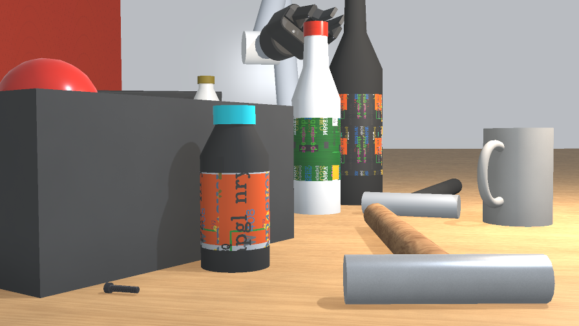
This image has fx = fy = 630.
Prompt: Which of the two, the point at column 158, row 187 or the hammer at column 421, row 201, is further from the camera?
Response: The hammer at column 421, row 201

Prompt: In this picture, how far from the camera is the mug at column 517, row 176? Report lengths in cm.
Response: 64.0 centimeters

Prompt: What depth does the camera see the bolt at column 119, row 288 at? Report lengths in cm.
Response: 37.0 centimeters

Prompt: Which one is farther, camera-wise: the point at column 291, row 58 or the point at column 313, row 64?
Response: The point at column 291, row 58

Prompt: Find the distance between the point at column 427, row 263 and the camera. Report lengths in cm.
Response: 33.9 centimeters

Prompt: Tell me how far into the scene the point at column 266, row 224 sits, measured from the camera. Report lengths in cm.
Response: 44.2 centimeters

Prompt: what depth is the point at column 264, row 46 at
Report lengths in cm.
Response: 110.1 centimeters

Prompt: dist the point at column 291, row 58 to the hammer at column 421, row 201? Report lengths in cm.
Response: 62.3 centimeters

